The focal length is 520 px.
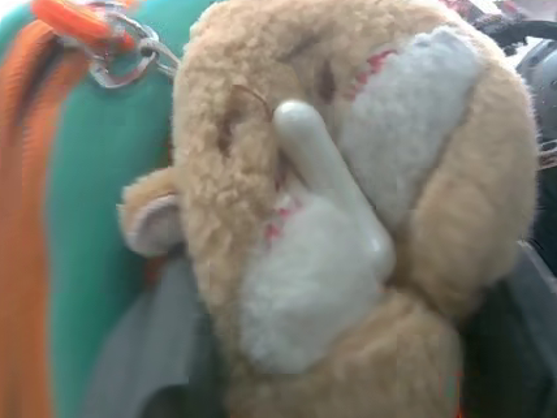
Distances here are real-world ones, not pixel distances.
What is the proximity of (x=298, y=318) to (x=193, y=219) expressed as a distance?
0.020 meters

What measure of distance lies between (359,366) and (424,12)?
5.1 centimetres

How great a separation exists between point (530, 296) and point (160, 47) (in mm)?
73

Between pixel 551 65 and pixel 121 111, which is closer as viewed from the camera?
pixel 121 111

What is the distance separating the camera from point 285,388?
0.068m

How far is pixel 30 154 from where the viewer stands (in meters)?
0.091

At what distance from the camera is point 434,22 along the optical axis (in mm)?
73

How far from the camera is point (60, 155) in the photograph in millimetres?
89

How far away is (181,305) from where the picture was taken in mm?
70

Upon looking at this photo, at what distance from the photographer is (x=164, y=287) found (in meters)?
0.074

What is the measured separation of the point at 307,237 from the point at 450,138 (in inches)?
0.97

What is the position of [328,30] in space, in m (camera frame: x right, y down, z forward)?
(0.007, -0.026, 0.075)

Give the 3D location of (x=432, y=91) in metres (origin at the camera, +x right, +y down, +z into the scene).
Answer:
(0.021, -0.016, 0.070)

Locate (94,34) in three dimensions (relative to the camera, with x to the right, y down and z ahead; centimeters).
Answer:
(-3.3, -3.1, 9.0)

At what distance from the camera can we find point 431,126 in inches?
2.79

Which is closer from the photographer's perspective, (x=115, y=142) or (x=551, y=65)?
(x=115, y=142)

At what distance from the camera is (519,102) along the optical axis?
0.230 feet

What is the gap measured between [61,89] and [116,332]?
0.048m

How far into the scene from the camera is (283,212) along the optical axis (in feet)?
0.237

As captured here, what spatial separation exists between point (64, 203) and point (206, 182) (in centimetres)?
3.1
